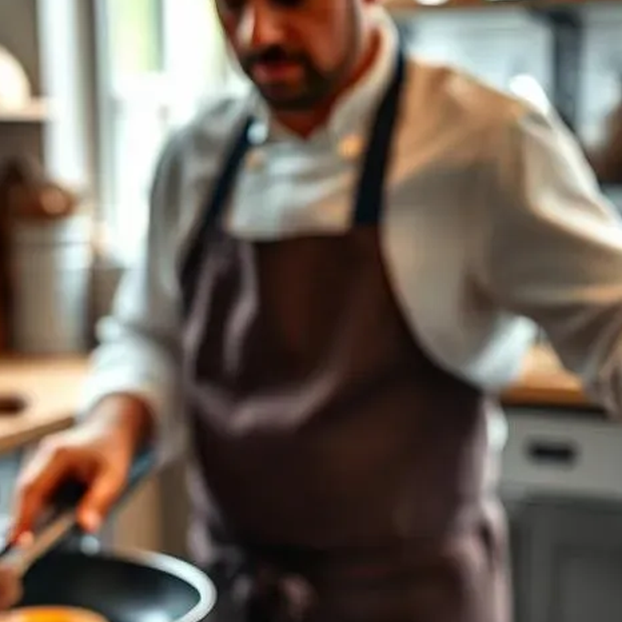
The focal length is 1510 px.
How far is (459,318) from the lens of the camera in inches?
72.7

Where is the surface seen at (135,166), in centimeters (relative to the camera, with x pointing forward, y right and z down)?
(402, -46, -38)

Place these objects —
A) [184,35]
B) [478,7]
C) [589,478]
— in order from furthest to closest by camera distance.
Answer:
[184,35] > [478,7] > [589,478]

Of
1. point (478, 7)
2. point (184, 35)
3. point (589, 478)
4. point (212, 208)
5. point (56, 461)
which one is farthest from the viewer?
point (184, 35)

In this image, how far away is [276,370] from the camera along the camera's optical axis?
1926 millimetres

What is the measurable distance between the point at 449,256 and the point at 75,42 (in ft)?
7.02

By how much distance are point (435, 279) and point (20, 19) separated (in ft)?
6.93

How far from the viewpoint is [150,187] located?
2.10m

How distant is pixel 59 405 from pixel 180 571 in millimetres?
1657

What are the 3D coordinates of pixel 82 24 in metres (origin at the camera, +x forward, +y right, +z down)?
(3.78, -0.56, -0.70)

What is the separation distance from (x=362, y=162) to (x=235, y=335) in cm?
27

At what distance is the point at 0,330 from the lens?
3701 mm

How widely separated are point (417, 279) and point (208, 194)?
332 mm

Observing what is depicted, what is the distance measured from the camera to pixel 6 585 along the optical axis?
4.52 feet

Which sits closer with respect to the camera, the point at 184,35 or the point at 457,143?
the point at 457,143

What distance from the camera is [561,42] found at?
12.0 feet

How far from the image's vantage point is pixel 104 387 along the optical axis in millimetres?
1929

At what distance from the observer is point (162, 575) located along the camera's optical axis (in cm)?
141

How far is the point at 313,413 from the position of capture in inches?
73.1

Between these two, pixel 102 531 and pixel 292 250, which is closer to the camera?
pixel 292 250

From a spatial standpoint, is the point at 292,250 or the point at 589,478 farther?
the point at 589,478

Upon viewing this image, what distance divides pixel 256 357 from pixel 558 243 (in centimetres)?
42

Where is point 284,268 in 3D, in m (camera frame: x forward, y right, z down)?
(1.90, -0.03, -0.05)
